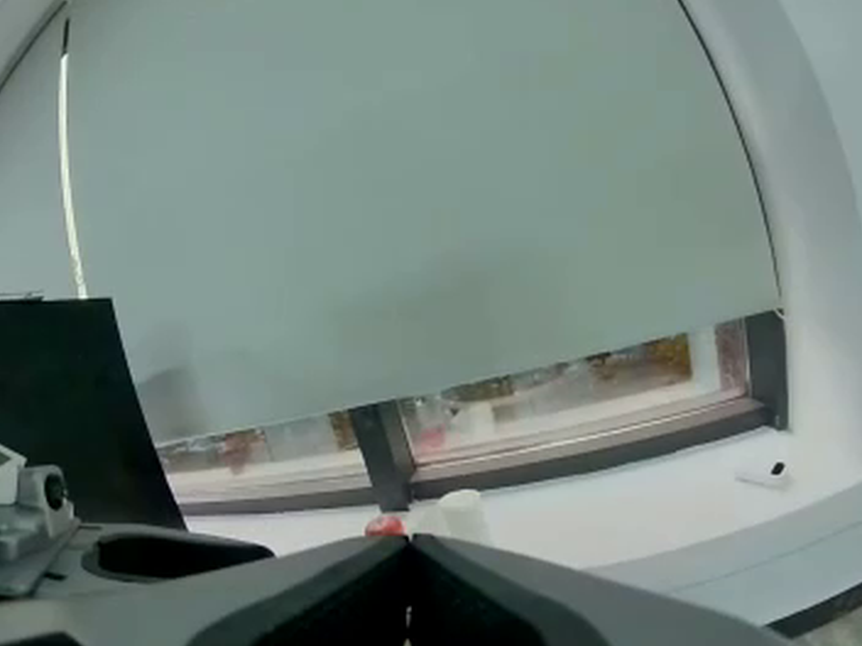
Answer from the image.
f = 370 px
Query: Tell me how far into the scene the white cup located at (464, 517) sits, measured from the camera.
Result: 24.3 inches
